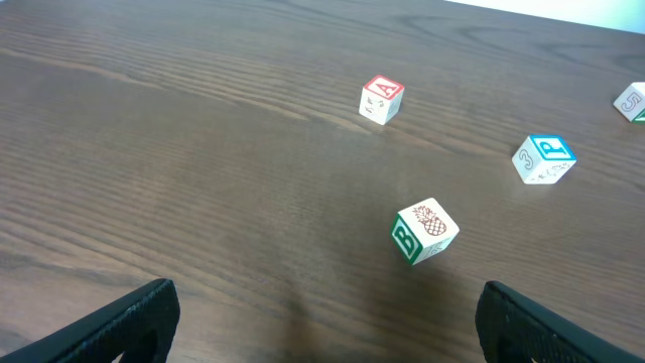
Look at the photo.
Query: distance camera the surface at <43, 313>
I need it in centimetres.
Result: 19.3
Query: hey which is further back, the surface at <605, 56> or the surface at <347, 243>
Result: surface at <605, 56>
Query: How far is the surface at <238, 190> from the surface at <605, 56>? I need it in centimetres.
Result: 50.7
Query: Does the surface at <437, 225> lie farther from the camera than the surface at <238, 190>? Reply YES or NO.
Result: NO
